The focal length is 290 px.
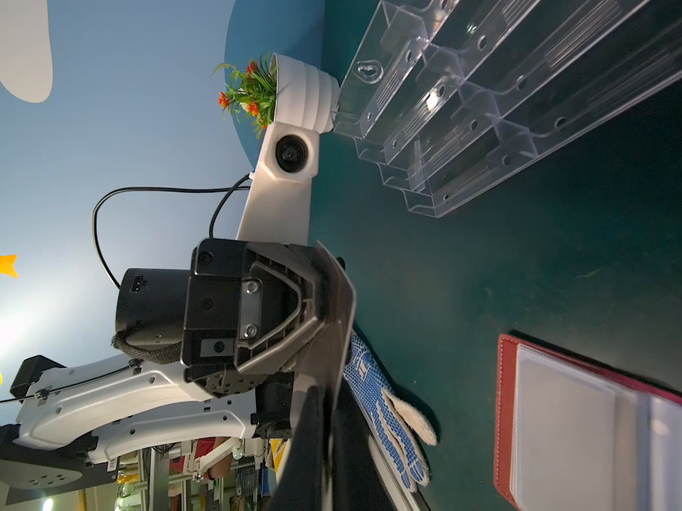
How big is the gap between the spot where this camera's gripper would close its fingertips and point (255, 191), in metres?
0.12

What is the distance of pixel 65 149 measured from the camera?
49.8cm

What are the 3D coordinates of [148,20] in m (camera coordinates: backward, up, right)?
(-0.486, 0.410, -0.360)

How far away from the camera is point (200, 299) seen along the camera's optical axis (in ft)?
0.48

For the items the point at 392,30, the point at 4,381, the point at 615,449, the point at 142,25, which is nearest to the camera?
the point at 615,449

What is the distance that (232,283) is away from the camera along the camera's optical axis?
0.15 meters

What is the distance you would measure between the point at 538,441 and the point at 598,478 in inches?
1.16

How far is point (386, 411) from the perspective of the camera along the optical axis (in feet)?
1.08

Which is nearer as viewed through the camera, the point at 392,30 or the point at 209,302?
the point at 209,302

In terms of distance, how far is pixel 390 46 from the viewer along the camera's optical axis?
0.661 ft

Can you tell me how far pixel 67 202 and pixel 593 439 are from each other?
794 mm

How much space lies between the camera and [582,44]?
16.6 centimetres

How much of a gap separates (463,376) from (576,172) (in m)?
0.16

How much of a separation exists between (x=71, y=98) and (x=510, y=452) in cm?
78.2

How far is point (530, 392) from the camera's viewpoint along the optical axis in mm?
193

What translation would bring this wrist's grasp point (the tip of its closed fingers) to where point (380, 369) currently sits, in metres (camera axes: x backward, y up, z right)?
(-0.266, -0.082, 0.051)

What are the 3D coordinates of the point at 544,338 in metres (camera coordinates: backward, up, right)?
(-0.192, -0.047, 0.124)

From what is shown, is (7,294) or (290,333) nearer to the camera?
(290,333)

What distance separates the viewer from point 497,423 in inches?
8.50

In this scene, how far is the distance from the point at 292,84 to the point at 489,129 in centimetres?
33.1

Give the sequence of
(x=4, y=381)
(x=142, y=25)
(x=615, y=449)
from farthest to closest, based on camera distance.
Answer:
(x=4, y=381), (x=142, y=25), (x=615, y=449)

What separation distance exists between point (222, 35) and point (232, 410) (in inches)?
24.55

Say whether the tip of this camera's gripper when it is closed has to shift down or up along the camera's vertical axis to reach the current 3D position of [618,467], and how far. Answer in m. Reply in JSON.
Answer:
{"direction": "down", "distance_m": 0.048}

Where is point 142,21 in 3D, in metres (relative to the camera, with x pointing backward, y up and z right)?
(-0.484, 0.407, -0.371)

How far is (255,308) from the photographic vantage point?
14.6 cm

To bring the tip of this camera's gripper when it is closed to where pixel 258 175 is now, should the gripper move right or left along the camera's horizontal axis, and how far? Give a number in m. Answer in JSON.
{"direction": "left", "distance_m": 0.045}

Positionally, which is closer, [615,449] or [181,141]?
[615,449]
